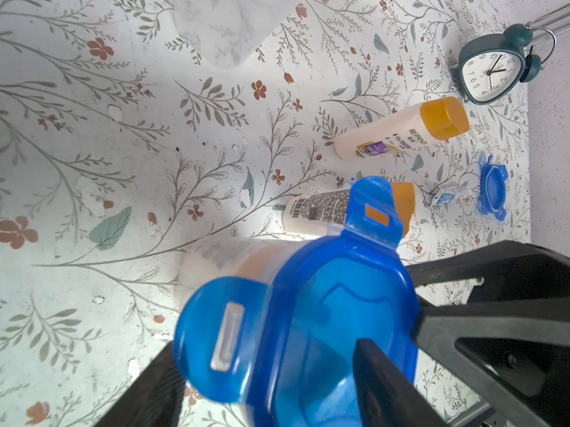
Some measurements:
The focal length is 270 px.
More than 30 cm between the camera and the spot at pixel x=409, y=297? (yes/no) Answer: No
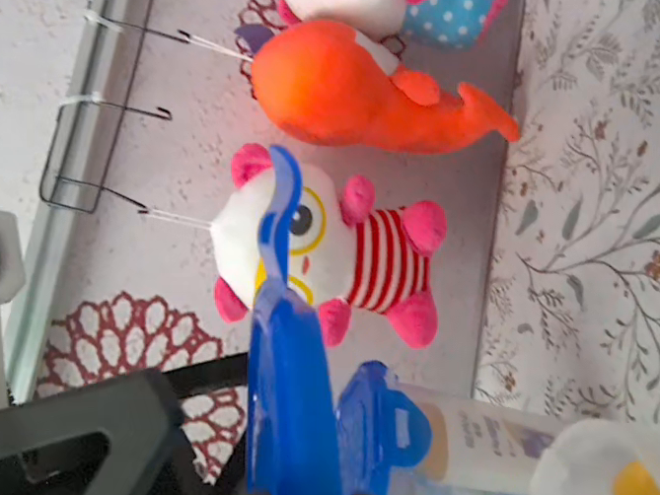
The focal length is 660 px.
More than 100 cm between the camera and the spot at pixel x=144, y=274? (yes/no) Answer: No
